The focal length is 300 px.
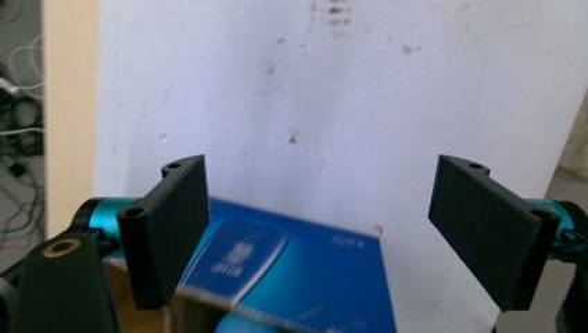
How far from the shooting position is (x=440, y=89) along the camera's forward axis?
292mm

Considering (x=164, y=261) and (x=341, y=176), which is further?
(x=341, y=176)

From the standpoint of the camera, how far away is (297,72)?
313mm

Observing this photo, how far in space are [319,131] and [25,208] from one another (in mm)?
1537

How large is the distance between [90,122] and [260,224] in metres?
0.27

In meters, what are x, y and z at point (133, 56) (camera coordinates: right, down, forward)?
(-0.183, -0.126, 0.341)

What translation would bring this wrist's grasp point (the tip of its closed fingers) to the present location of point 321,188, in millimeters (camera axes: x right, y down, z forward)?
(20, 16, 218)

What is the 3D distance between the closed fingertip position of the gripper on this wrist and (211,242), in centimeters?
17.9

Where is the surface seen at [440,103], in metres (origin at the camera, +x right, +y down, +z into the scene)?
(0.143, -0.062, 0.294)

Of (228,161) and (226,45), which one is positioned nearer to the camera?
(226,45)

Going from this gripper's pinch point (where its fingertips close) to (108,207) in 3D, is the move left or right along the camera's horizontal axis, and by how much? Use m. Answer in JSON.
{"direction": "left", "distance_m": 0.059}

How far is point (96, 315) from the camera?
0.155 ft

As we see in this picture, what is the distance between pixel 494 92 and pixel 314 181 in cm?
19.5

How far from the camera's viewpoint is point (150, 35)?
33.3 centimetres

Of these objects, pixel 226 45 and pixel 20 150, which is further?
pixel 20 150

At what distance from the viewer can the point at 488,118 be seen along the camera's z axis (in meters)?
0.29

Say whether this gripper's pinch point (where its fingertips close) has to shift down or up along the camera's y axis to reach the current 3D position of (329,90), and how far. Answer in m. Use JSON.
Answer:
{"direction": "up", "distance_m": 0.085}

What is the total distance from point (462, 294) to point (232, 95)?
13.15 inches

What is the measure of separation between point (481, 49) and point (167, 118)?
1.099 feet

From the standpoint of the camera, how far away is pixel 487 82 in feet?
0.93

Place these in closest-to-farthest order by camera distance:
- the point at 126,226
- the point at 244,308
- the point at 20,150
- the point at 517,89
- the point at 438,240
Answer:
1. the point at 126,226
2. the point at 244,308
3. the point at 517,89
4. the point at 438,240
5. the point at 20,150

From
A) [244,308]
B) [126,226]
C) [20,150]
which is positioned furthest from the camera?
[20,150]

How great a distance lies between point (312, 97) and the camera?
0.32 metres

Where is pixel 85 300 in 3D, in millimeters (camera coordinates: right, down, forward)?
(-35, 23, 50)

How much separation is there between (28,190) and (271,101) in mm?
1453

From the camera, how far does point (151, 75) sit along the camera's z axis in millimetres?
342

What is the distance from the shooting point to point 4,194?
50.44 inches
